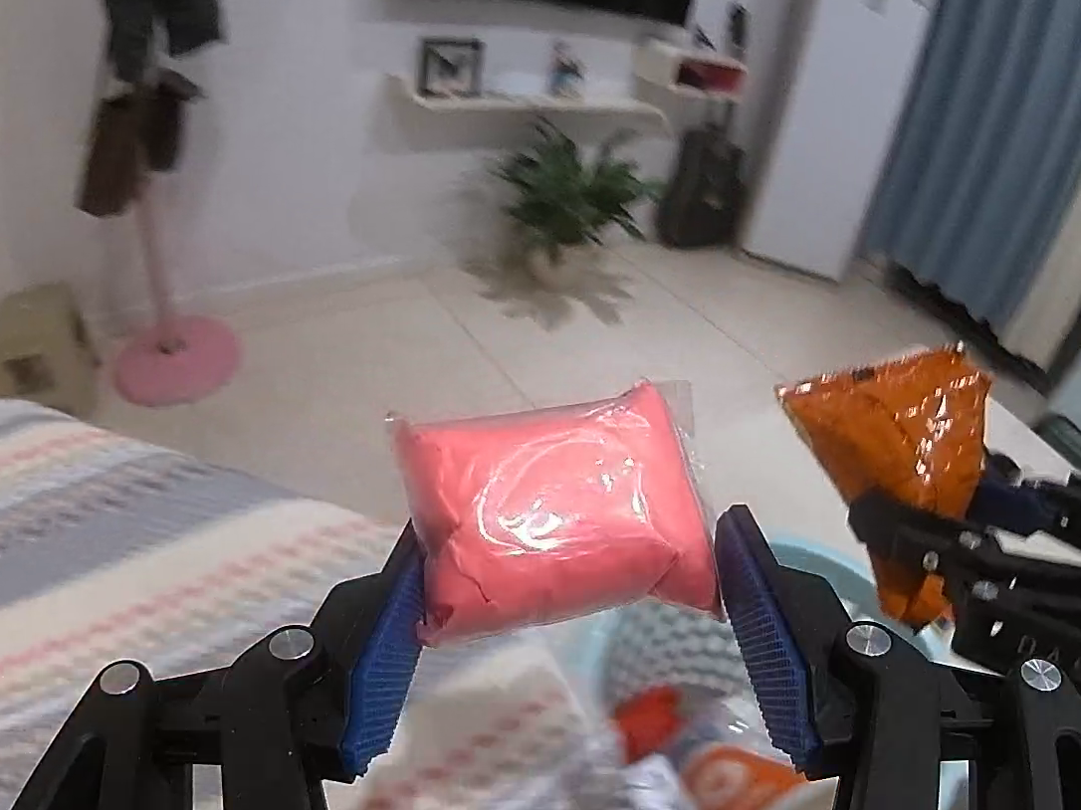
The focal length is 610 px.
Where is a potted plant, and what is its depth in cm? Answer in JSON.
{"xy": [563, 209], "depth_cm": 172.5}
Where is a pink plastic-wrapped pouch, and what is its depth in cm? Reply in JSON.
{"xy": [546, 514], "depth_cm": 10.6}
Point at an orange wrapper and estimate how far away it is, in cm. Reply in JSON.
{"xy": [901, 425], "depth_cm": 18.7}
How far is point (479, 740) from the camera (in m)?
0.208
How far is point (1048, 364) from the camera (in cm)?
197.9
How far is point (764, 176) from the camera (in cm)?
230.3
